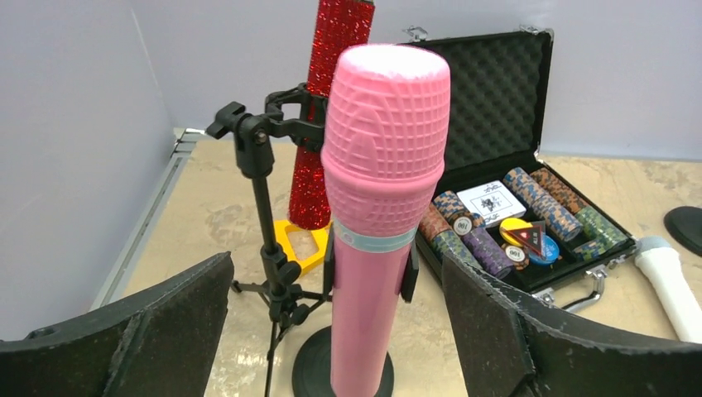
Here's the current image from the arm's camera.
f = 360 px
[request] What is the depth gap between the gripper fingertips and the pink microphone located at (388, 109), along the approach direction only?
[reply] 10 mm forward.
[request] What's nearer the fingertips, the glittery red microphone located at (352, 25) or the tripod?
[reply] The tripod is nearer.
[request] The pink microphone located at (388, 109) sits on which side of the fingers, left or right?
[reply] Right!
